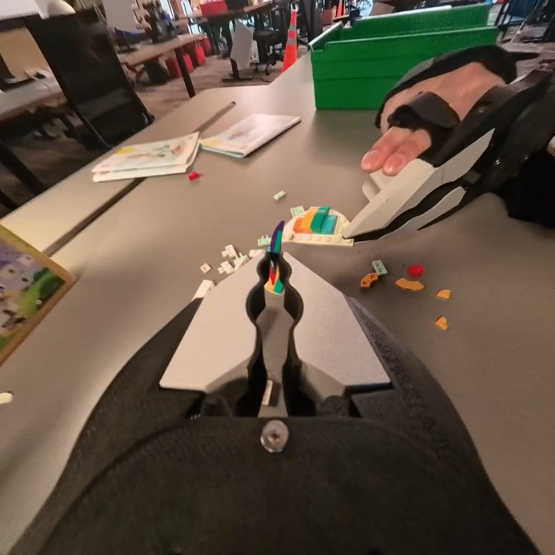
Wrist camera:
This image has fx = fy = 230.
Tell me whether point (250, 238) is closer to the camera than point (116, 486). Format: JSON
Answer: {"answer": false}
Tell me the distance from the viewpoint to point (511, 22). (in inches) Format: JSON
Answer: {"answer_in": 131.7}
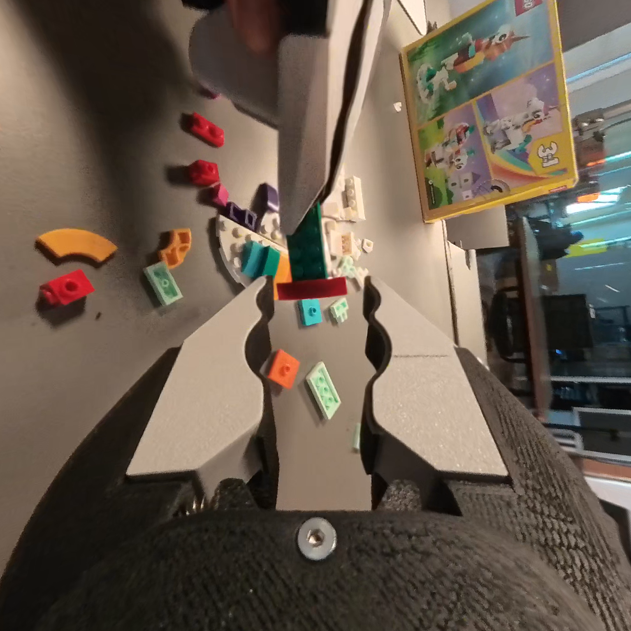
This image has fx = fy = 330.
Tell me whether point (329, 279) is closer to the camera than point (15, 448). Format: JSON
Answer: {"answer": false}
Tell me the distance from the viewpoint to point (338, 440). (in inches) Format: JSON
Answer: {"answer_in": 8.6}
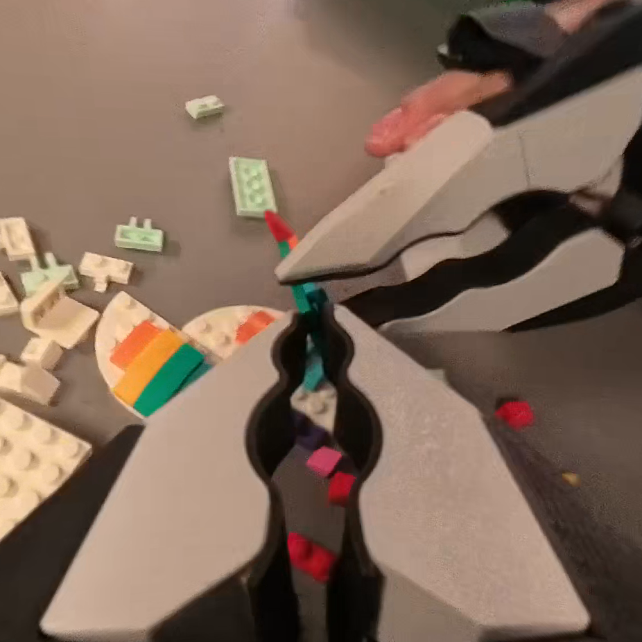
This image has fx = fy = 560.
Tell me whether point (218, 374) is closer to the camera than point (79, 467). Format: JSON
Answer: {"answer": true}
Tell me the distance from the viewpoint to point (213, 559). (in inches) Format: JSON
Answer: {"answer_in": 2.7}
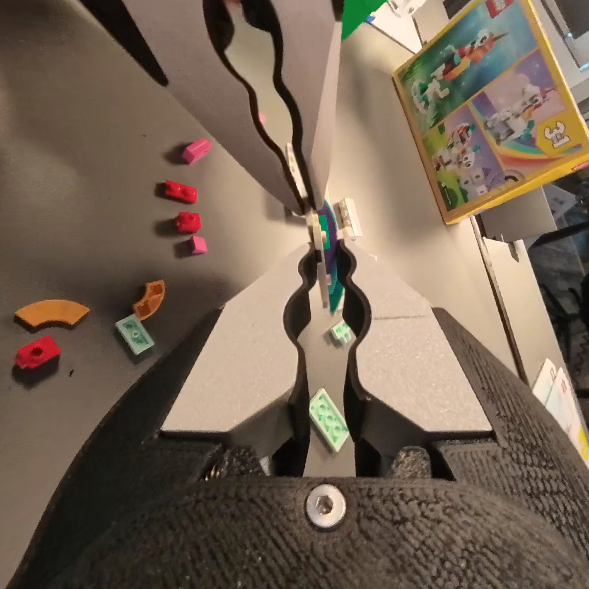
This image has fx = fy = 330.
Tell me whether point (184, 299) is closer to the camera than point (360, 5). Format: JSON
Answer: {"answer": true}
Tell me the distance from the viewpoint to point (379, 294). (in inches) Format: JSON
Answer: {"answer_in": 3.9}
